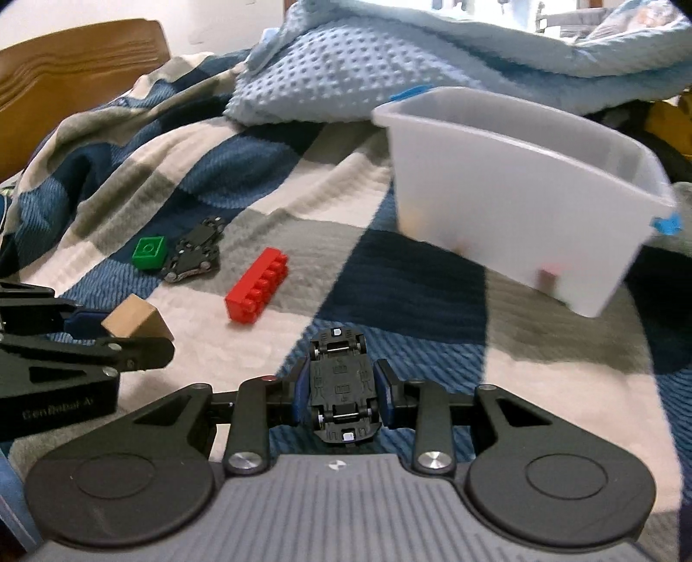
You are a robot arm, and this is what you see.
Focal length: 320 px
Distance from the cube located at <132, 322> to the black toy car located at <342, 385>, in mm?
~119 millimetres
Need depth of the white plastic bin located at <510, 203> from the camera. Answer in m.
The white plastic bin located at <510, 203> sits about 0.232 metres away.
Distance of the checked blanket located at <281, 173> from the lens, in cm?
44.9 centimetres.
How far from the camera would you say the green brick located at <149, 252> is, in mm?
It's about 305 millimetres away.
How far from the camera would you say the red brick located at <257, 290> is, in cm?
25.2 centimetres or so.
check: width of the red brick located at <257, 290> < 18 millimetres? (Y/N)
N
